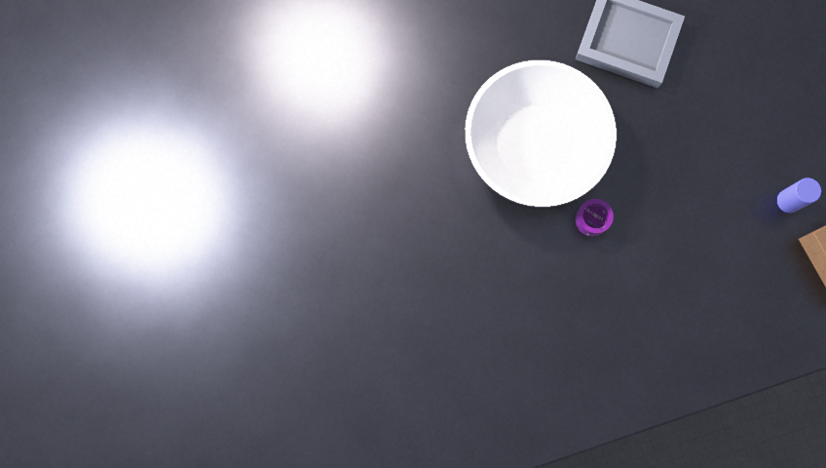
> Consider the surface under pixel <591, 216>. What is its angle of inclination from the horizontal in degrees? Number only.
0
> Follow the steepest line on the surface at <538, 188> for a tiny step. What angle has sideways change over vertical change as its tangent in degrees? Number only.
41
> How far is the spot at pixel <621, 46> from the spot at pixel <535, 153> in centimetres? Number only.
13.2
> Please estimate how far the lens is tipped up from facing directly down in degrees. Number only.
10
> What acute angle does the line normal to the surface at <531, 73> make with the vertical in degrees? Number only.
61
